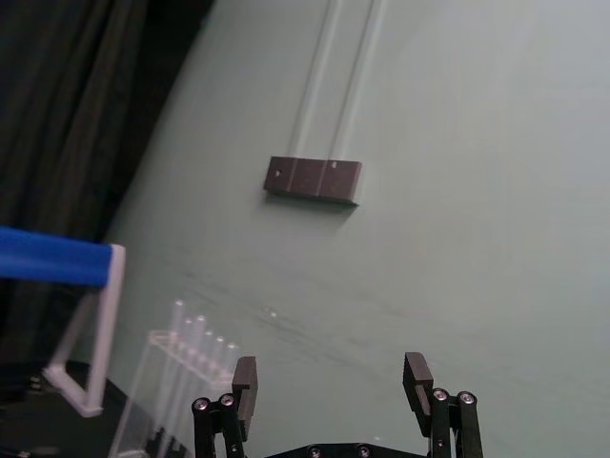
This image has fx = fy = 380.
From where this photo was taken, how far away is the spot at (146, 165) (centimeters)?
Looks like 135.9 centimeters.
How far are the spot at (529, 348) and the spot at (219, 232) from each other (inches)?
Close to 31.0 inches.
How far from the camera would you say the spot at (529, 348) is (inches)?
Close to 23.2 inches.
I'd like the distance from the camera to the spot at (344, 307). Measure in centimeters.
I'd estimate 78.8 centimeters.
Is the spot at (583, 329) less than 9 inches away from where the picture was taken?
Nope.
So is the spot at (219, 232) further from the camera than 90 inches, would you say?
Nope.
